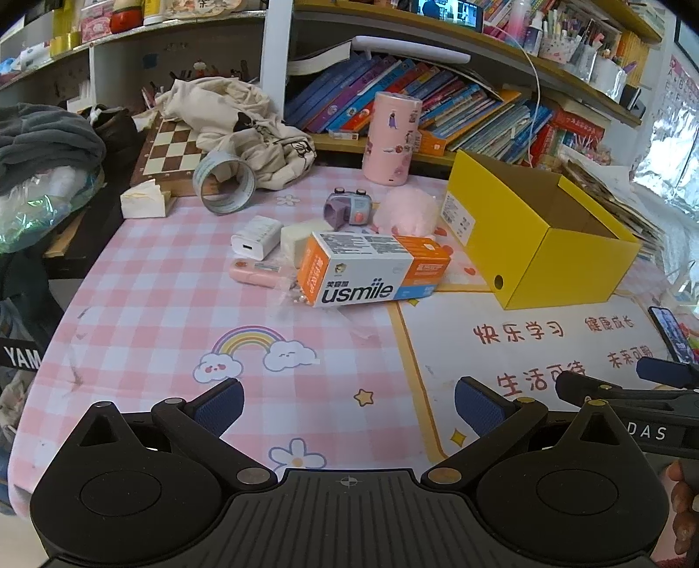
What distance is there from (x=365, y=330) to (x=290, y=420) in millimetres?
115

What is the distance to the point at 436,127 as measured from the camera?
0.642 m

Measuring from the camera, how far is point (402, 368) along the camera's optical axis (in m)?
0.284

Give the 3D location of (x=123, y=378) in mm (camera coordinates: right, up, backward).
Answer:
(-199, -67, -231)

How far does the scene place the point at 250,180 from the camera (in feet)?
1.412

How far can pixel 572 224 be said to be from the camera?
0.473 meters

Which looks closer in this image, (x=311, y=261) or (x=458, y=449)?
(x=458, y=449)

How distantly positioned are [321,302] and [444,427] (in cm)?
14.9

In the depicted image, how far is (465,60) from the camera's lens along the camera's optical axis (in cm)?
46.0

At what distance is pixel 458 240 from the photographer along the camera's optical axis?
0.457 meters

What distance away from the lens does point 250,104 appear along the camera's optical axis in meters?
0.475

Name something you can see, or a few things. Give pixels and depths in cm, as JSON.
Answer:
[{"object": "pink cylindrical tin", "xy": [391, 140], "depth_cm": 50.5}, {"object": "small purple gadget", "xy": [347, 210], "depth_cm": 42.2}, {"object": "tape roll", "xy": [224, 179], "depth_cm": 45.2}, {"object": "beige cloth bag", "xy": [236, 127], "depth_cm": 44.2}, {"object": "pink stick", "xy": [256, 273], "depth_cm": 32.1}, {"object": "pink plush toy", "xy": [406, 212], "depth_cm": 36.4}]

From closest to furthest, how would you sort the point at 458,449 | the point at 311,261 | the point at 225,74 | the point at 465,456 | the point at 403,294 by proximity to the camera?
the point at 465,456
the point at 458,449
the point at 311,261
the point at 403,294
the point at 225,74

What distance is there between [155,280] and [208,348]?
12.5cm

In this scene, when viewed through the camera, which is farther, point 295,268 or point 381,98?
point 381,98

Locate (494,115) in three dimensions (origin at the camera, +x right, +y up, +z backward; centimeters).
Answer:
(33.6, 43.8, -62.1)

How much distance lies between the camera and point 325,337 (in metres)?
0.299

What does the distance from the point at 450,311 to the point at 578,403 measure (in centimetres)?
20.2
